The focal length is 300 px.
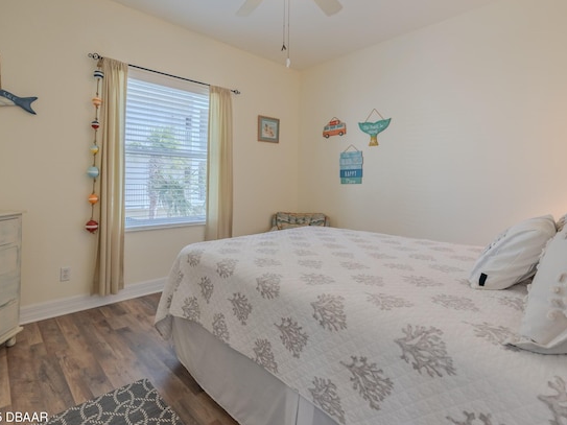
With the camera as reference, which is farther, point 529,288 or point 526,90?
point 526,90

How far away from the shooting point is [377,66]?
3269mm

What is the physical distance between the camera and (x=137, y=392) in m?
1.59

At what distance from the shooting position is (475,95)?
101 inches

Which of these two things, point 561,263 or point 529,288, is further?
point 529,288

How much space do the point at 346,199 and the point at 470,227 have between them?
1389 millimetres

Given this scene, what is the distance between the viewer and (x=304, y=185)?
4134 mm

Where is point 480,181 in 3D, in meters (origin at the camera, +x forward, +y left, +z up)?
(2.58, -1.75, 0.28)

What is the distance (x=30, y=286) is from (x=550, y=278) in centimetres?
320

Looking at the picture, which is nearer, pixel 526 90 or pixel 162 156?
pixel 526 90

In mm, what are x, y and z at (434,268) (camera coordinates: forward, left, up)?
(1381, -718, -266)

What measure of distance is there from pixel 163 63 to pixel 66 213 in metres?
1.64

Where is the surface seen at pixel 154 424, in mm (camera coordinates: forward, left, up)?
(1386, 584, -963)

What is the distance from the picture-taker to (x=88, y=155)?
2631mm

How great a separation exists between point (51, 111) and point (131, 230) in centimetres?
113

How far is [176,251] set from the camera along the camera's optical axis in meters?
3.24

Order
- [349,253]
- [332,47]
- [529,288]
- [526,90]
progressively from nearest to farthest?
[529,288] < [349,253] < [526,90] < [332,47]

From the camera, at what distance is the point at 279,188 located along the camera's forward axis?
4041 millimetres

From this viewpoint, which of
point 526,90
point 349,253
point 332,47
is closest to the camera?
point 349,253

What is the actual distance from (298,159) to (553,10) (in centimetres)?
284

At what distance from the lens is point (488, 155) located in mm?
2528

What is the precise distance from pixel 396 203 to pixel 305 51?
2048 mm

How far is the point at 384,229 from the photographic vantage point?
10.7 feet
